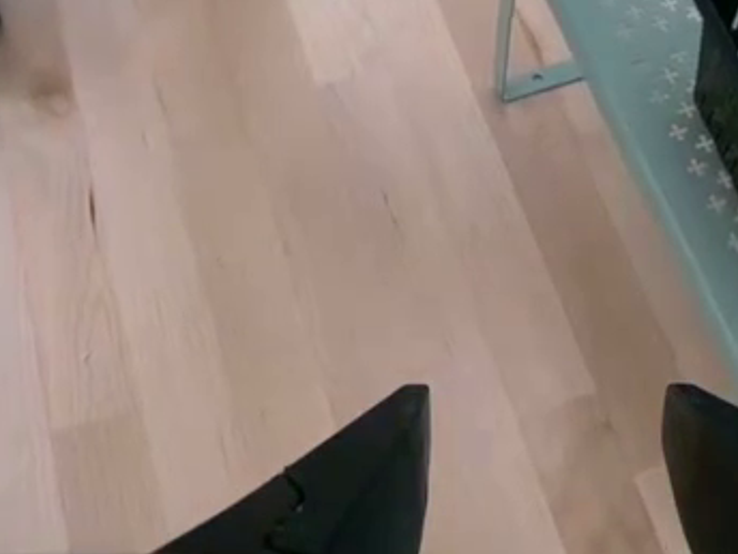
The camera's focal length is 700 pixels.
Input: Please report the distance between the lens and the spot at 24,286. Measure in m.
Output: around 0.425 metres
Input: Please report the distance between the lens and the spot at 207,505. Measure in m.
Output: around 0.371 metres
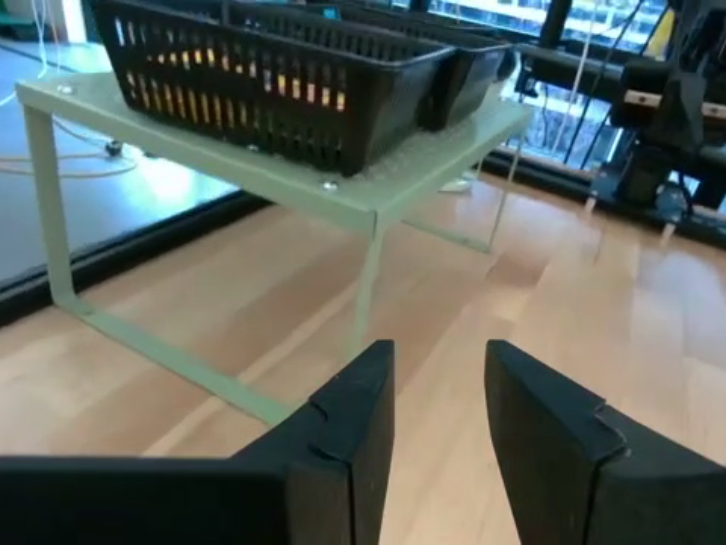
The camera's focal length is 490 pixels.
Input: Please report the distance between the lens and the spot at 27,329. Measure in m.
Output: around 0.330 metres
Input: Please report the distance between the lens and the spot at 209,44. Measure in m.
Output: around 0.212 metres
